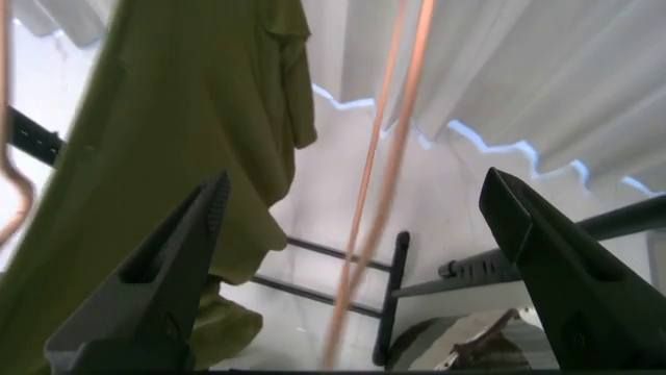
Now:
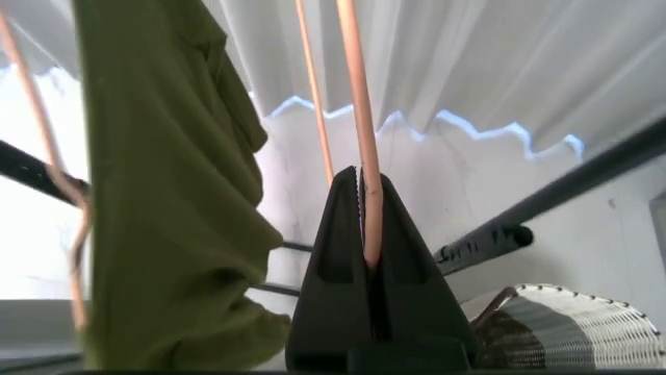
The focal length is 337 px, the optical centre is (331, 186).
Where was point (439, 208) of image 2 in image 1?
[440, 218]
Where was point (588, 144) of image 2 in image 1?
[593, 172]
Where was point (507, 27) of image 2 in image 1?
[534, 44]
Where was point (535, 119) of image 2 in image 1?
[544, 141]
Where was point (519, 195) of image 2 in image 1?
hidden
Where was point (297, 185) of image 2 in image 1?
[299, 180]
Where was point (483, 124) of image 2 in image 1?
[492, 139]
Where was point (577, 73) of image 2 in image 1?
[595, 98]
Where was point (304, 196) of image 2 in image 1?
[305, 191]
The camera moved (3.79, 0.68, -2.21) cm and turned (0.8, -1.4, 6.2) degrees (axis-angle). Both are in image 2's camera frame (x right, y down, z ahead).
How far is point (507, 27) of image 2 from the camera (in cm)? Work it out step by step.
In image 1: (534, 44)
Lens distortion: small
Without the rotation = (534, 44) rotated by (-0.8, 1.4, -6.2) degrees = (528, 26)
Parallax in x = 528 - 507 = 21 px
Pixels from centre = 528 - 331 = 197 px
Depth = (focal length × move right - pixels from centre × move ahead) / parallax = (337 × 3.79 - 197 × (-2.21)) / 21 = (1277.23 - (-435.37)) / 21 = 1712.6 / 21 = 81.6 cm
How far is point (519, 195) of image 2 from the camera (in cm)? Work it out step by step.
In image 1: hidden, so can't triangulate
Depth by eye ≈ 117.2 cm
